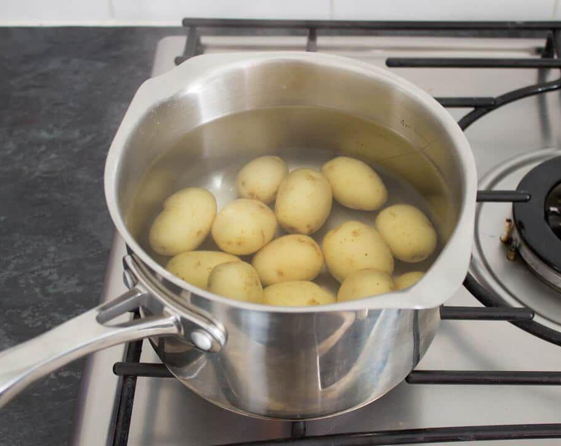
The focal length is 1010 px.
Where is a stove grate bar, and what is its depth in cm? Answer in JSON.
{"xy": [486, 313], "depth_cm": 58.0}
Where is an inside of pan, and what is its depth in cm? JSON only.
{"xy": [289, 134], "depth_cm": 67.2}
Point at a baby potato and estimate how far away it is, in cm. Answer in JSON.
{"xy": [197, 265], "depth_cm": 58.3}
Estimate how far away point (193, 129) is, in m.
0.65
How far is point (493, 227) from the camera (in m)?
0.68
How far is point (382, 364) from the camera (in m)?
0.53
